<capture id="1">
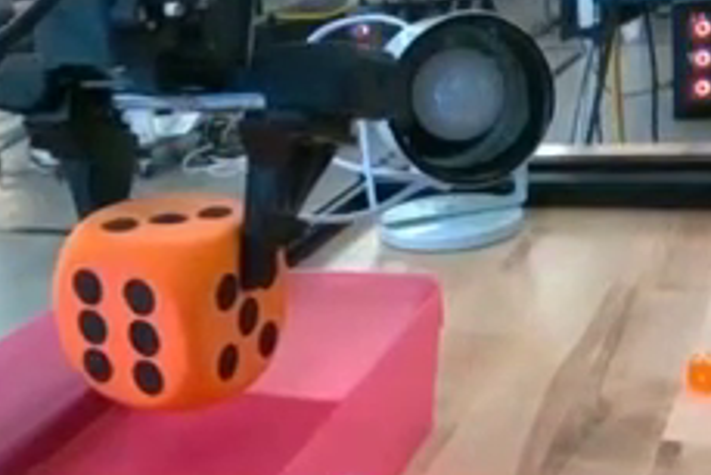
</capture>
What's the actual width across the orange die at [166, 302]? 102 mm
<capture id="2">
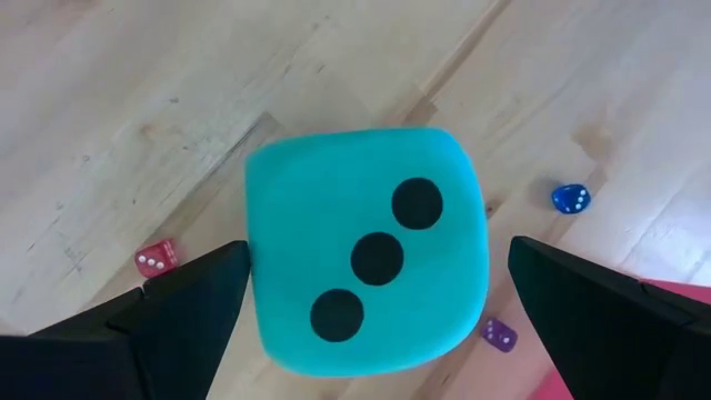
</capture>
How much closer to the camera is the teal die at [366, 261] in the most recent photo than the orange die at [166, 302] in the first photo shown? 296 mm
